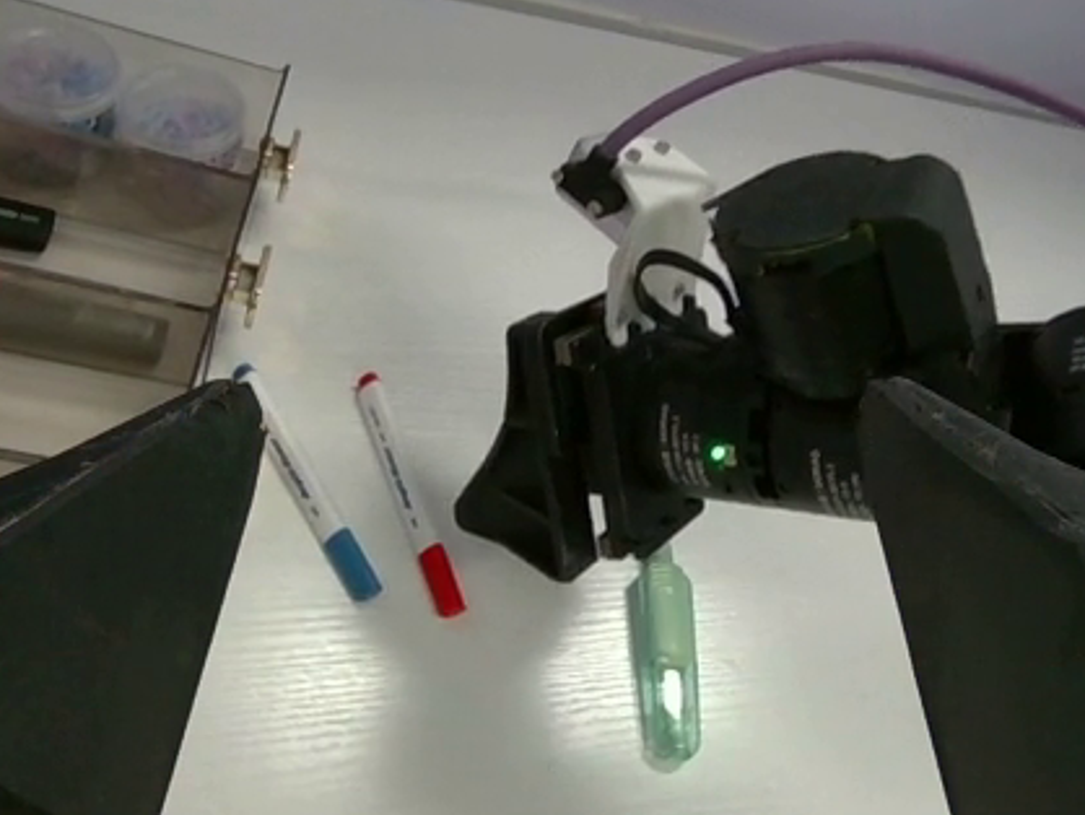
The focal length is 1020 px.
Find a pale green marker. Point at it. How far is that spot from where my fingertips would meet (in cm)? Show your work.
Where the fingertips would meet: at (556, 398), depth ~ 14.9 cm
Pale green marker: at (660, 595), depth ~ 47.9 cm
Ahead = object depth - fingertip depth = 47.9 - 14.9 = 33.0 cm
Right of the fingertips ~ 3.6 cm
Down from the fingertips ~ 12.9 cm
Total distance = sqrt(ahead**2 + right**2 + down**2) = sqrt(33.0**2 + 3.6**2 + 12.9**2) = 35.6 cm
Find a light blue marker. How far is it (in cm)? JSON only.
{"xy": [356, 572], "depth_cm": 42.6}
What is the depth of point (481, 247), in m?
0.576
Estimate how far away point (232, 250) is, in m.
0.447
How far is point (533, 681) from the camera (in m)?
0.434
